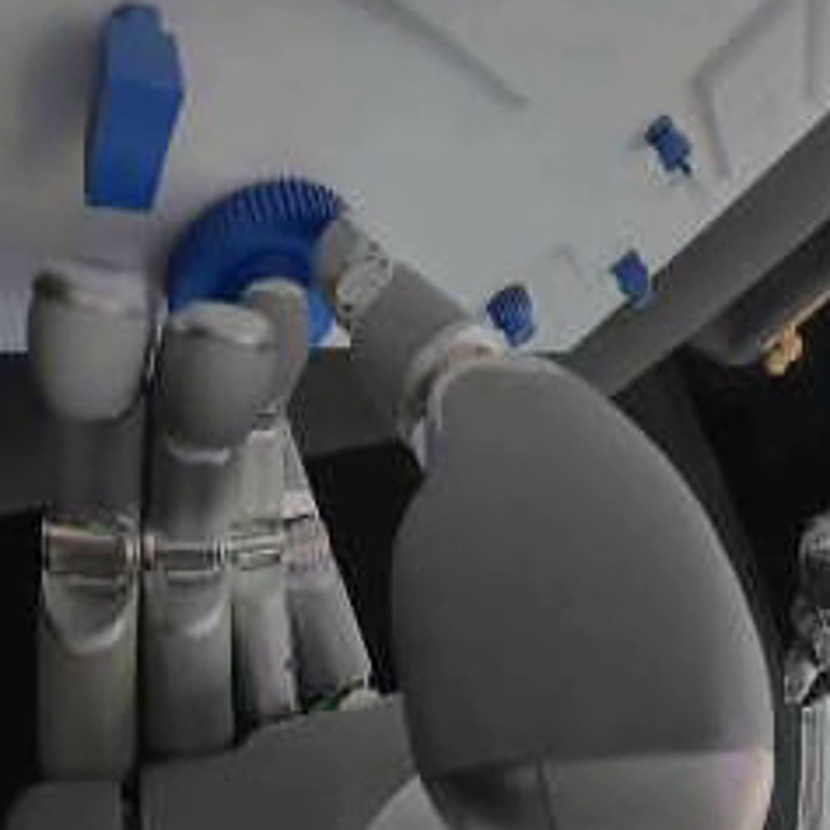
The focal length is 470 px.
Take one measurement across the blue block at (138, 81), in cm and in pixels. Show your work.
Actual span ≈ 3.2 cm
Edges: (121, 212), (149, 4)
Span in pixels = √((149 − 121)² + (212 − 4)²) = 210 px
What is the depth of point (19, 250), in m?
0.094
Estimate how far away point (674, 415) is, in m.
1.797
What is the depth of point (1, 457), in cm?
15.9
